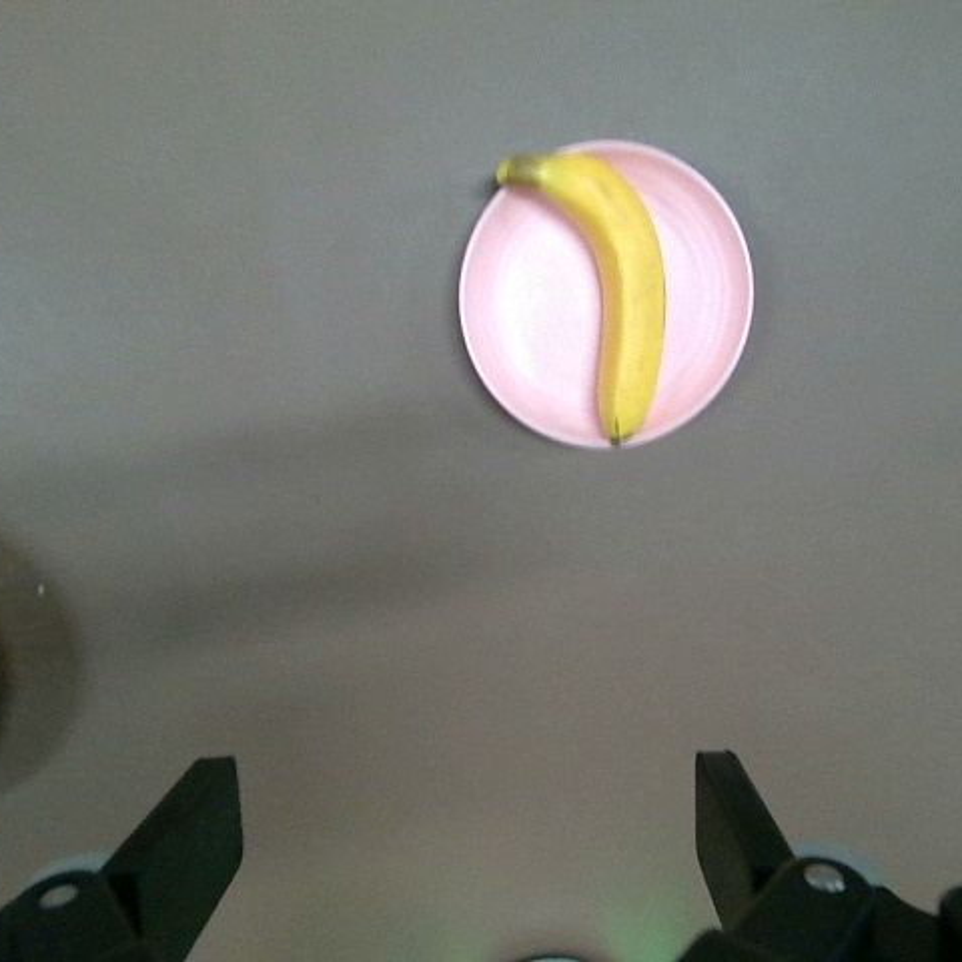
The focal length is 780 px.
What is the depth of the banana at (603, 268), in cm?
48.9
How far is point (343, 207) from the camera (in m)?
0.514
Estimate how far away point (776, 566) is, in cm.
59.2
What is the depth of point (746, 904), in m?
0.114
